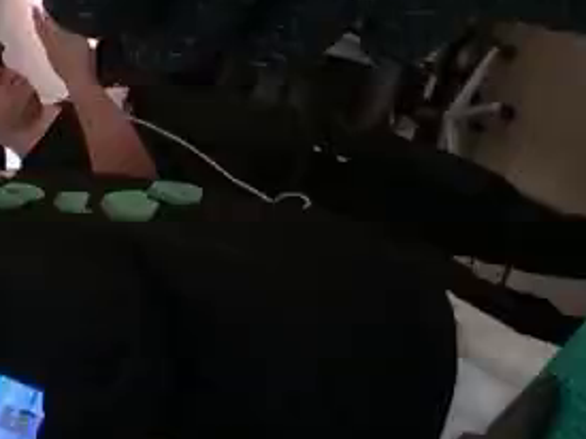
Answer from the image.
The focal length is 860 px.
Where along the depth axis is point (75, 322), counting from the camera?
68.8 centimetres
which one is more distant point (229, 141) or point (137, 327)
point (229, 141)
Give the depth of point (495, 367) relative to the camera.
79.4 centimetres
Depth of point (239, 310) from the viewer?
74.9 centimetres
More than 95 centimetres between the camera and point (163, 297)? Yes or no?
no
